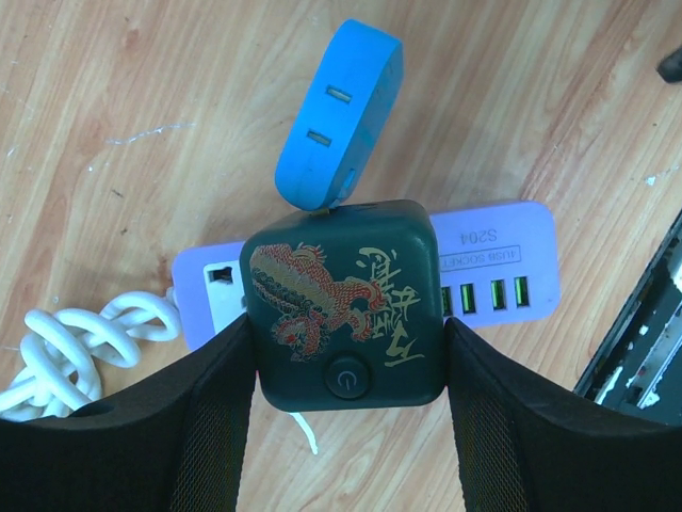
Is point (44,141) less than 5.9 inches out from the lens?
no
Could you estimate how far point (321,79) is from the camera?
5.0 inches
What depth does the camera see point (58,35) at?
8.6 inches
